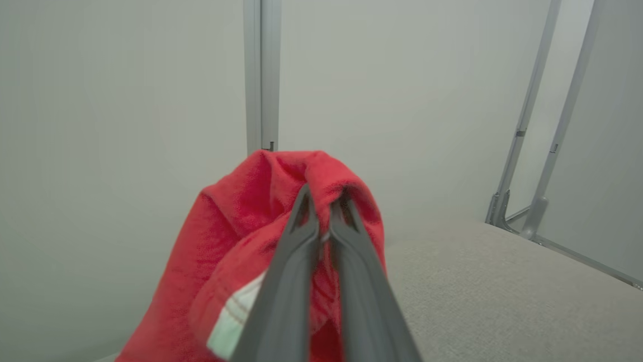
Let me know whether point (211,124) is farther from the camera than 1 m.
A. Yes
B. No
B
